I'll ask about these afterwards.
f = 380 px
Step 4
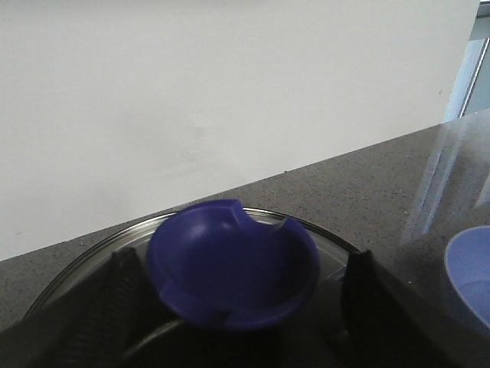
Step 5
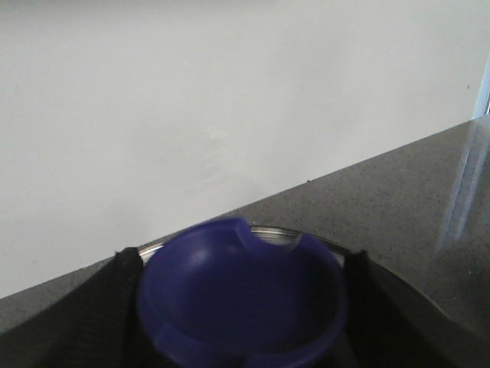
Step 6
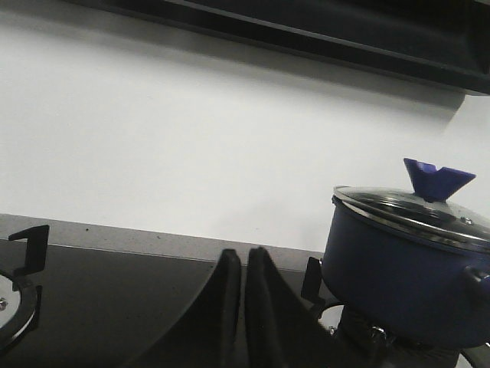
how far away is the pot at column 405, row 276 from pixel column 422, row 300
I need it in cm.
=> 2.1 centimeters.
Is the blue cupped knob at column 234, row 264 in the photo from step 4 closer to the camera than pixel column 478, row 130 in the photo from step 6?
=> Yes.
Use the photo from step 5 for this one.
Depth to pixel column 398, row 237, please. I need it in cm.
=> 42.2 centimeters.
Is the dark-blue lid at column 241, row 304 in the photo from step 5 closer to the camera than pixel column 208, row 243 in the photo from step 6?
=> Yes.
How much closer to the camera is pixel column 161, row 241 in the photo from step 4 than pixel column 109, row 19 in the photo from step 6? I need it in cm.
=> 38.1 centimeters.
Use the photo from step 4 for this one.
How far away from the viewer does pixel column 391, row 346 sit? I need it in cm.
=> 8.4 centimeters.
